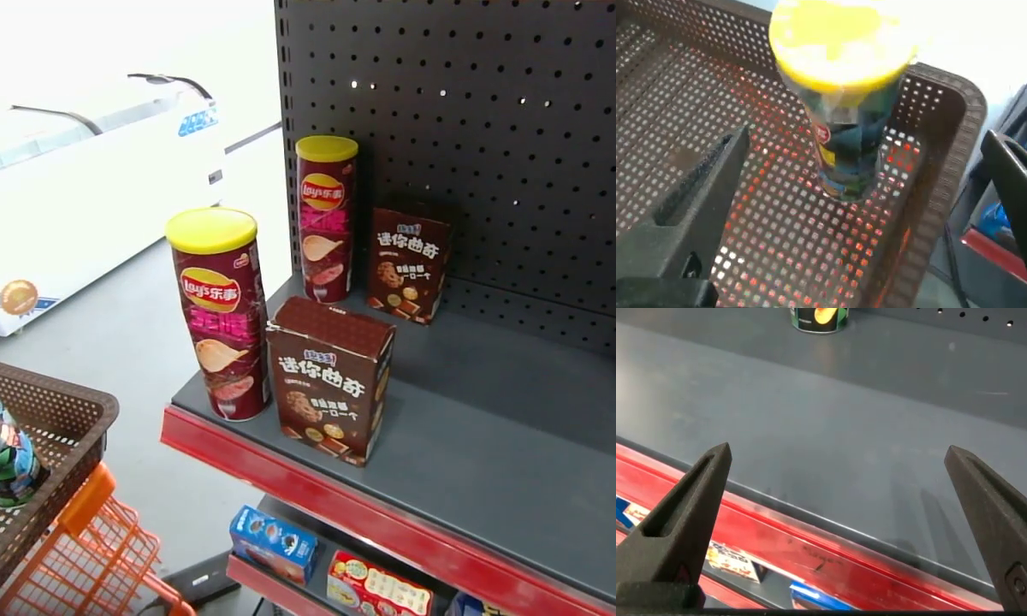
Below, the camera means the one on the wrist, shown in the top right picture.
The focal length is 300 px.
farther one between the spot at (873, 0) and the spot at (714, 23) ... the spot at (714, 23)
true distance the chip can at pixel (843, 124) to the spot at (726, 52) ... 0.318 m
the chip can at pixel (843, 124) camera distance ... 0.156 m
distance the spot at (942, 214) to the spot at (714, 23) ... 0.344 m
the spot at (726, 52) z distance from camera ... 0.415 m
